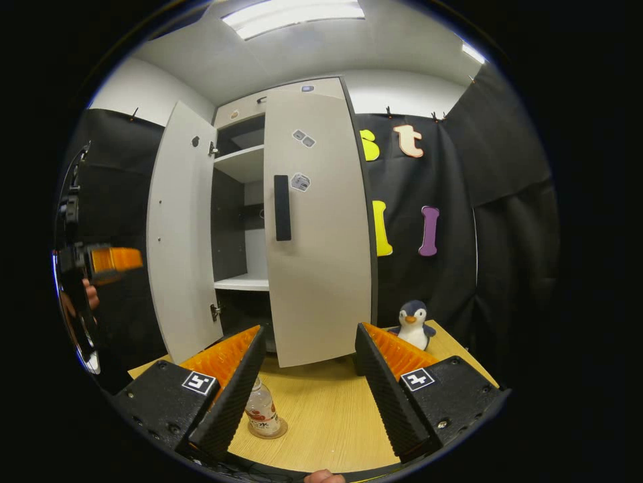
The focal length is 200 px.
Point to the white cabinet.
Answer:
(303, 90)

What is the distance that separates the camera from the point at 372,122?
0.995 meters

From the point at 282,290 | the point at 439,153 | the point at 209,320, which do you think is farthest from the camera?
the point at 439,153

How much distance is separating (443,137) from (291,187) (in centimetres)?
124.8

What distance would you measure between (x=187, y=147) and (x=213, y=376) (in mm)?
693

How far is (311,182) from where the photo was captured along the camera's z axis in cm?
43.8

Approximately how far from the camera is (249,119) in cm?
58.7

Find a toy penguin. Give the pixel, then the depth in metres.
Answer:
(412, 324), 0.516 metres

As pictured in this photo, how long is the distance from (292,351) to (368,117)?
4.497 feet

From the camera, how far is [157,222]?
383 millimetres

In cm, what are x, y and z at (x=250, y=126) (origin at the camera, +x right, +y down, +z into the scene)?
(-26.4, -53.2, 63.8)

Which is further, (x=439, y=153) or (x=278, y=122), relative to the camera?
(x=439, y=153)

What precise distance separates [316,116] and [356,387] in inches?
31.91

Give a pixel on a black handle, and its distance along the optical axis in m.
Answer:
(282, 208), 0.399 m

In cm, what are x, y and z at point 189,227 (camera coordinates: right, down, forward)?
(-39.6, -5.6, 51.5)

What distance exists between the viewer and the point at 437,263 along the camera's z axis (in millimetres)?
933

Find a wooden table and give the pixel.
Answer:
(330, 416)

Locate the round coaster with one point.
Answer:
(281, 431)

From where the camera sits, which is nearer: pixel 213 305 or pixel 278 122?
pixel 278 122

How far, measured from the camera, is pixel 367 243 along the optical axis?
1.428ft

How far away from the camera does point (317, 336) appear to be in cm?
39.2

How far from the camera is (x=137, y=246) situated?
0.590m

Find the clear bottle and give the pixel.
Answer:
[262,406]
